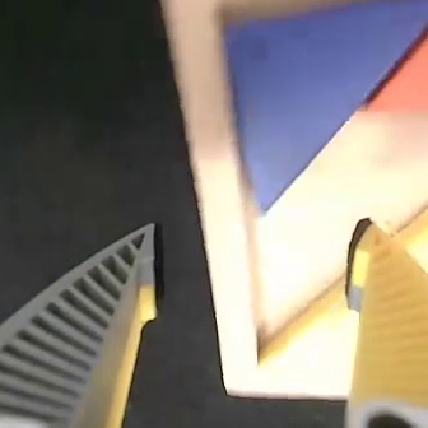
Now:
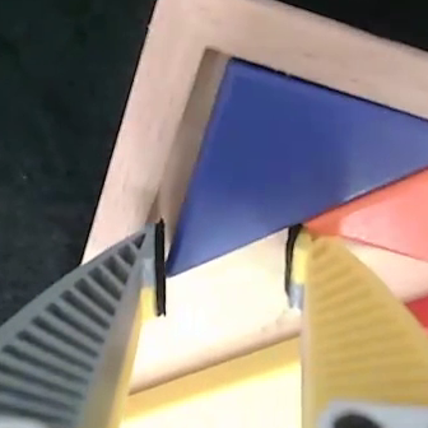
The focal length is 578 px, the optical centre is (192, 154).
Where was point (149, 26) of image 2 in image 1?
moved
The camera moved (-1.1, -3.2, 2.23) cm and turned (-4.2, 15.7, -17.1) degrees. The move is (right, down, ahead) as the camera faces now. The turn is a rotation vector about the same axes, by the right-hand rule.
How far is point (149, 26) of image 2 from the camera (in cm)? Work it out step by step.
In image 1: it moved, so can't triangulate
Depth ≈ 10.3 cm
